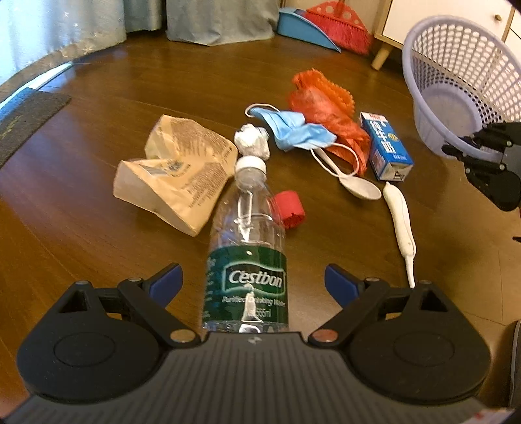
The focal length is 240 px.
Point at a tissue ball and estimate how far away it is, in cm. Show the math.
Position in the image: (252, 140)
Edges: (234, 137), (268, 144)
Size in the image = sqrt((268 - 234)**2 + (144 - 137)**2) = 35 px
Real size ~ 4.2 cm
Distance = focal length * real size / size in the image = 240 * 4.2 / 35 = 28.8 cm
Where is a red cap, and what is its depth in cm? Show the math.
Position in the image: (289, 208)
Edges: (282, 191), (297, 226)
Size in the image = sqrt((297 - 282)**2 + (226 - 191)**2) = 38 px
Real size ~ 3.9 cm
Distance = focal length * real size / size in the image = 240 * 3.9 / 38 = 24.6 cm
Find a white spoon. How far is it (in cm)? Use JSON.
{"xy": [354, 186], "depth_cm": 28.9}
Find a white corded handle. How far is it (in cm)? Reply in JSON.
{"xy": [400, 218], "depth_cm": 25.9}
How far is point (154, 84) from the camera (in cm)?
41.9
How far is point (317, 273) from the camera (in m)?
0.225
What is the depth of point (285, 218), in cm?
22.8
